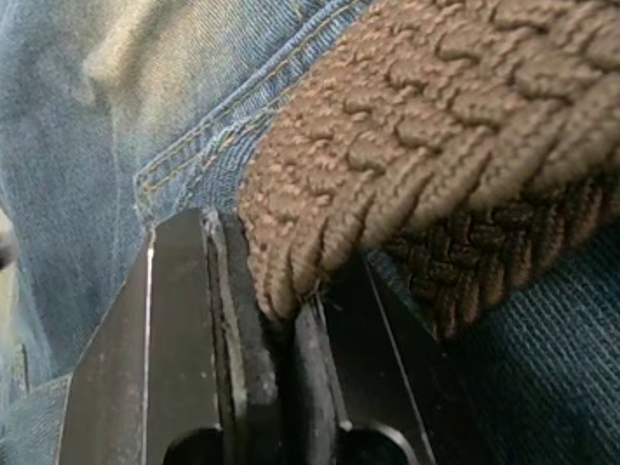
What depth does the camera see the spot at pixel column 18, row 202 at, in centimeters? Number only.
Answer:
22.5
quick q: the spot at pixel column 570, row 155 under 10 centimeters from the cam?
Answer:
yes
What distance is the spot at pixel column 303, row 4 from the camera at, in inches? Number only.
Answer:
5.0
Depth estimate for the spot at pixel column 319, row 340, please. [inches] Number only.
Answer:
2.6
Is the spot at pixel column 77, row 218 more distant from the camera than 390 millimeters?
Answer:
no
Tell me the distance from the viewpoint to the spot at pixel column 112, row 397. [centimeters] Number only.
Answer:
6.0
